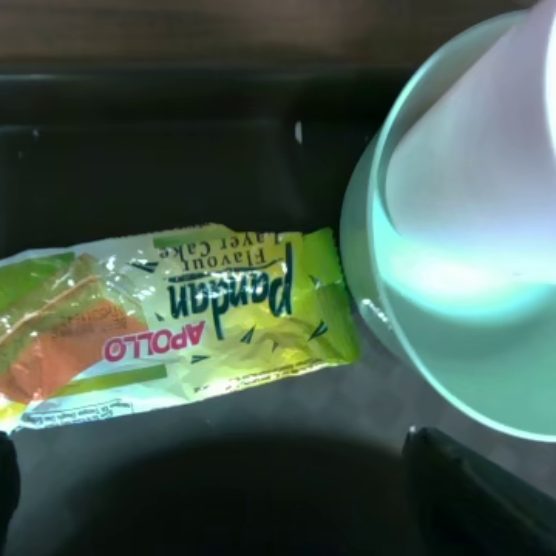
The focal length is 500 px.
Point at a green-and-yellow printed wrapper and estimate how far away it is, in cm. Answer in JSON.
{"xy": [105, 329], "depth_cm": 15.0}
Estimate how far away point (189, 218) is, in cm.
17.0
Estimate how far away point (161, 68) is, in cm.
16.7
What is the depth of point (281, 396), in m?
0.17
